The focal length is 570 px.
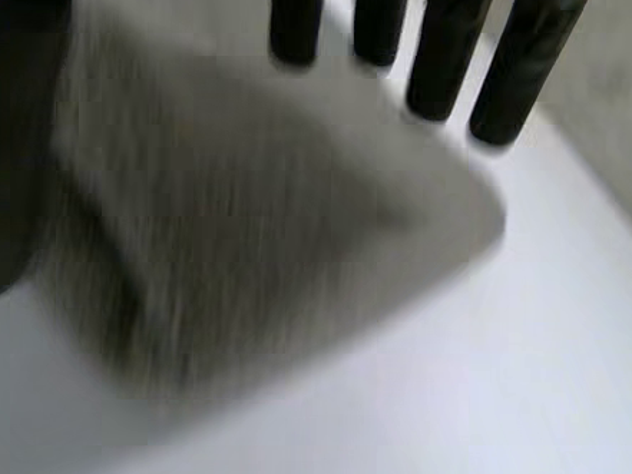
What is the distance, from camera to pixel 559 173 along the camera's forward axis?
58.1cm

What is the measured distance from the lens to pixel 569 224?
52.7 cm

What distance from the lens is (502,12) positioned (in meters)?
0.653

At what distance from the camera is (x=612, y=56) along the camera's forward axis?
604 mm

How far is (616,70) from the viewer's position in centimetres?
60.4

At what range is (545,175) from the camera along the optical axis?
21.87 inches

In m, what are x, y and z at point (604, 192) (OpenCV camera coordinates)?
(0.311, -0.048, 0.628)

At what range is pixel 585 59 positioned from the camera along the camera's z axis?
618 mm

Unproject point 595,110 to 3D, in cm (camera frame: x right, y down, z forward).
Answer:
(29.9, -13.6, 62.3)

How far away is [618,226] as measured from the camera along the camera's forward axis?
0.600 meters

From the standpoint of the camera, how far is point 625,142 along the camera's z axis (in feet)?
2.013
